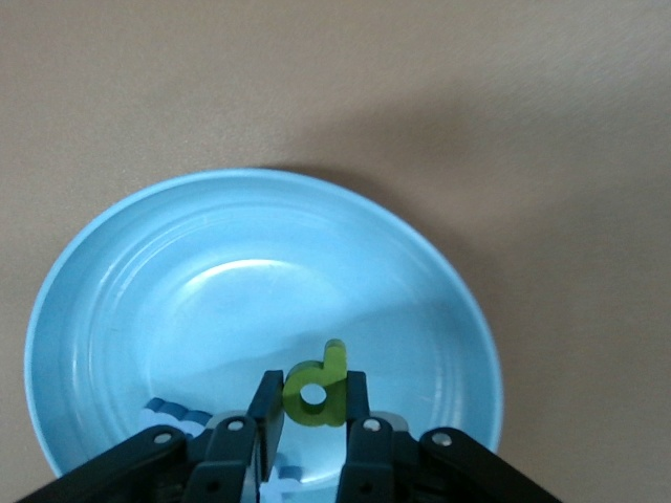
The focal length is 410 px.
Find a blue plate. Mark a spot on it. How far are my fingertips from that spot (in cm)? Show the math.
Where the fingertips would meet: pixel (313, 409), depth ~ 16.4 cm
Blue plate: pixel (215, 278), depth ~ 17.9 cm
Forward = object depth - fingertip depth = 17.9 - 16.4 = 1.5 cm
Right of the fingertips ~ -4.4 cm
Down from the fingertips ~ -5.2 cm
Straight-line distance = sqrt(forward**2 + right**2 + down**2) = sqrt(1.5**2 + (-4.4)**2 + (-5.2)**2) = 7.0 cm
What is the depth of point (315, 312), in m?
0.180
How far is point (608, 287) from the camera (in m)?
0.175
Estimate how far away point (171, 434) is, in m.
0.111
